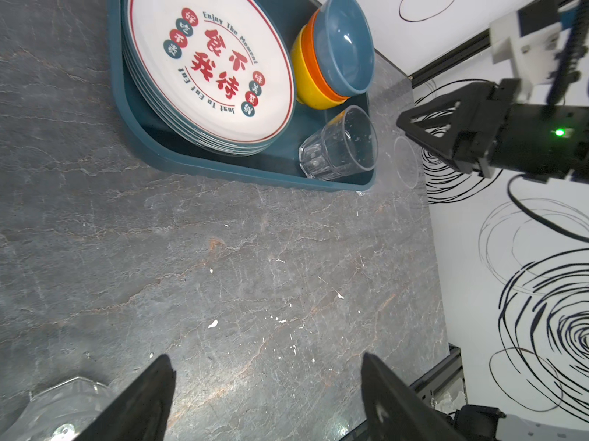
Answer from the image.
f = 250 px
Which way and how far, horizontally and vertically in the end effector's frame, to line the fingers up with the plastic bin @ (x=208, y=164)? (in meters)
left by 0.049 m, up by 0.036 m
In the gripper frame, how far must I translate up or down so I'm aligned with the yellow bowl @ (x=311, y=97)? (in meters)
up by 0.082 m
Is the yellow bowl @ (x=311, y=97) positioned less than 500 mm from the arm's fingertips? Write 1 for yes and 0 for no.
1
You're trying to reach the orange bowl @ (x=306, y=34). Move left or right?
right
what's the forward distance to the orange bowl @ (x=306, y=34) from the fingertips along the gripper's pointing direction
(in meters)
about 0.329 m
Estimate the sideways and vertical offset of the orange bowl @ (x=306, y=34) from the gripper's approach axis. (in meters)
right by 0.055 m, up by 0.152 m
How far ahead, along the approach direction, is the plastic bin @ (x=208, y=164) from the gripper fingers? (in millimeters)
about 151 mm
